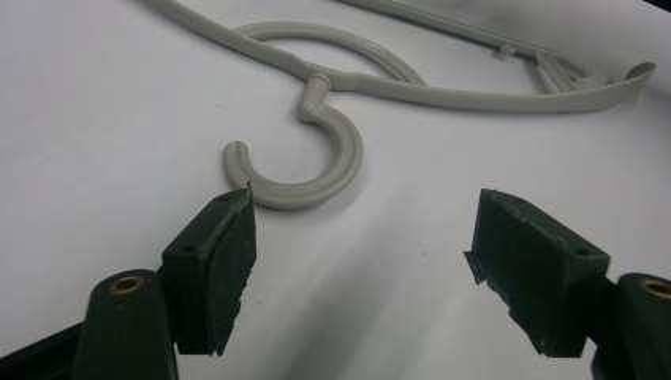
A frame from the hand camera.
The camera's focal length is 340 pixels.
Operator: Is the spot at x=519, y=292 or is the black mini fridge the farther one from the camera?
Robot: I don't see any black mini fridge in this image.
Operator: Could you tell me how far apart the spot at x=124, y=87 and the spot at x=40, y=201 really are?
Robot: roughly 7.2 centimeters
Operator: Give a pixel on the hook, and its distance along the optical axis in cm.
Robot: x=333, y=170, 17.2 centimeters
